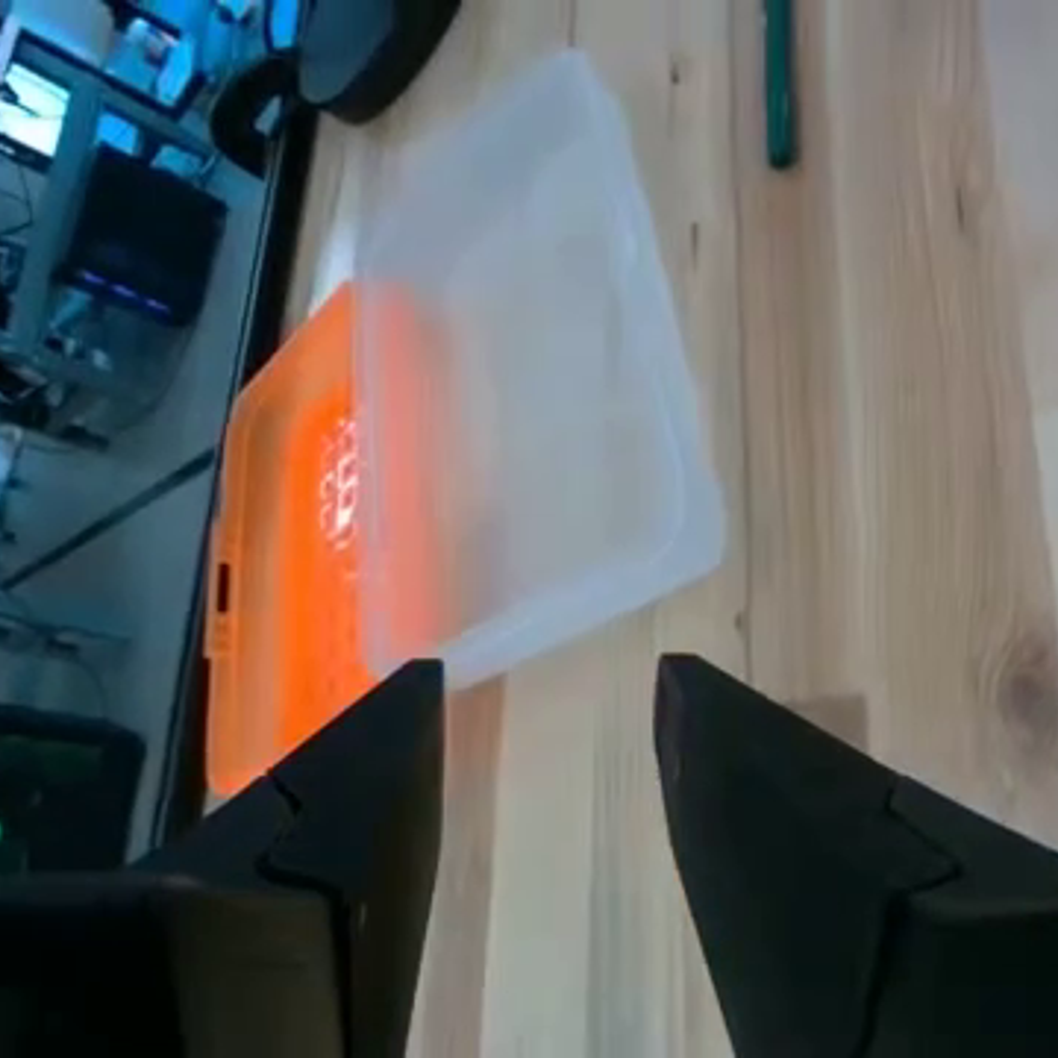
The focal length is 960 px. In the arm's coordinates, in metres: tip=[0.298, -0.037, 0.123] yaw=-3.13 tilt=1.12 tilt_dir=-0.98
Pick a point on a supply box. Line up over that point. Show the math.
Supply box: at (477, 415)
Where the gripper would land: (1035, 851)
Offset right in the image ≈ -0.158 m
Offset up in the image ≈ 0.191 m
Image right, in the arm's axes = (cos(yaw), sin(yaw)) = (cos(-3.13), sin(-3.13)) = (-1.000, -0.012)
Image up, in the arm's axes = (-sin(yaw), cos(yaw)) = (0.012, -1.000)
Move = offset right × image right + offset up × image up = -0.158 × (-1.000, -0.012) + 0.191 × (0.012, -1.000) = (0.160, -0.189) m
Target = tip + move = (0.298, -0.037) + (0.160, -0.189) = (0.458, -0.226) m
Distance to move = √(0.160² + (-0.189)²) = 0.248 m
Lined up to begin with (within 0.02 m)? 0.248 ≥ 0.02, so no
